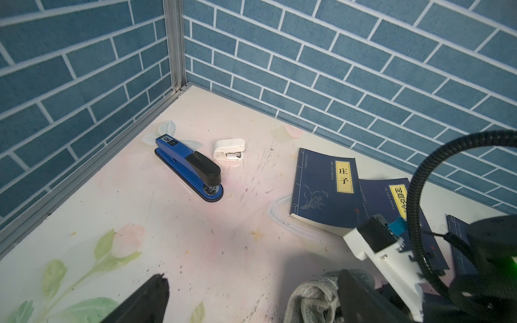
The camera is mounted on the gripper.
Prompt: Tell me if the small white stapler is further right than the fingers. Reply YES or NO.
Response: NO

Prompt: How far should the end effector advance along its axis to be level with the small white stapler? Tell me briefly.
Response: 279 millimeters along the approach axis.

